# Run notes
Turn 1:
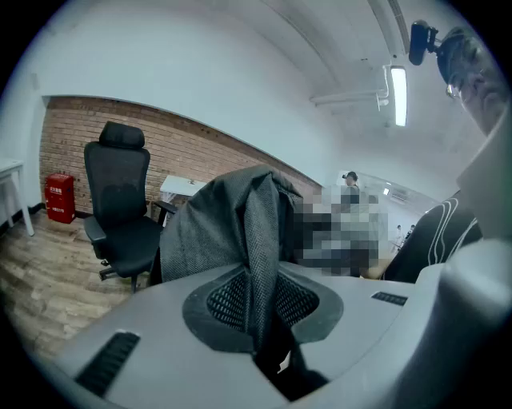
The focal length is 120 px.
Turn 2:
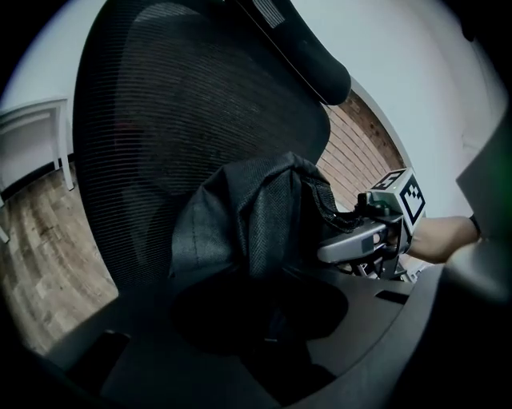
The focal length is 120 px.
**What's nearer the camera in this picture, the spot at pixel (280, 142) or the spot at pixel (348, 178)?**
The spot at pixel (280, 142)

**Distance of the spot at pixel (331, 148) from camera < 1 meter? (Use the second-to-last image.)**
Nope

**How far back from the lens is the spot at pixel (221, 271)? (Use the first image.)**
0.081 meters

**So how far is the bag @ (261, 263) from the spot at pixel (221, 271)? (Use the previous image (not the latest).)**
0.031 meters

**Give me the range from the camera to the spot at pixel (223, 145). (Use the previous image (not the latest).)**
1.462 meters

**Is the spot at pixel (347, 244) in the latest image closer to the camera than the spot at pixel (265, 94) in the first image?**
Yep

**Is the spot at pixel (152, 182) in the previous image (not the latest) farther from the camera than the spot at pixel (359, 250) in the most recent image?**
Yep

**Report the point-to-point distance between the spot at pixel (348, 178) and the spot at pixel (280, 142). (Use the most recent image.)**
0.850 meters

